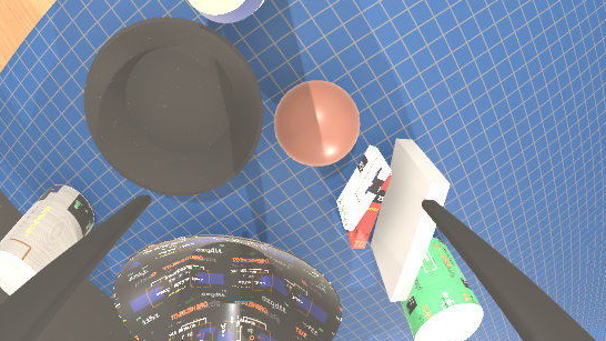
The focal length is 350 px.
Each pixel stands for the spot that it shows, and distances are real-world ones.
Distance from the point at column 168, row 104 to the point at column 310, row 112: 13.0 centimeters
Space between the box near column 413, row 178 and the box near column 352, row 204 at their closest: 1.7 centimeters
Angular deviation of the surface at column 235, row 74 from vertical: 34 degrees
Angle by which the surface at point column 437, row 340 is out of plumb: 90 degrees
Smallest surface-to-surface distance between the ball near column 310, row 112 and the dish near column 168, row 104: 0.9 centimeters
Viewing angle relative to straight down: 29 degrees
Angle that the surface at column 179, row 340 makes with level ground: 49 degrees
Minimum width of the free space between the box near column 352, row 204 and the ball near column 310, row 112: 3.1 centimeters
